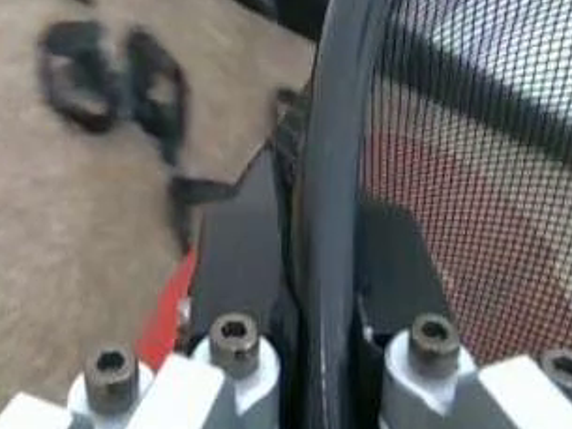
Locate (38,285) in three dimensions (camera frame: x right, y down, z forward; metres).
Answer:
(-0.153, 0.033, 0.362)

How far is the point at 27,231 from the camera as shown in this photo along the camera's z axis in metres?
0.366

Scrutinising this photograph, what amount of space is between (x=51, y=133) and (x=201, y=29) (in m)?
0.138

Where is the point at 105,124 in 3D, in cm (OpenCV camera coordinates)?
(-12.5, -4.7, 41.0)

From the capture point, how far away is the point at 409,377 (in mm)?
87

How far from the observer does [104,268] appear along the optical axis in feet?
1.276

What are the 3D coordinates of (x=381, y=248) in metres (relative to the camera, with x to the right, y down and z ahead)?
(0.017, 0.005, 0.110)

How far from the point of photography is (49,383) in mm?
355

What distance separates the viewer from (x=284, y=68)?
20.12 inches

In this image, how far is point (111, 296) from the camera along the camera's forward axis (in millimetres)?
388

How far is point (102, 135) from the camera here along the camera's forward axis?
0.407 m

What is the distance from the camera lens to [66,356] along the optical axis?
0.363 meters

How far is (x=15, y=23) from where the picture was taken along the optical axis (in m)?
0.388
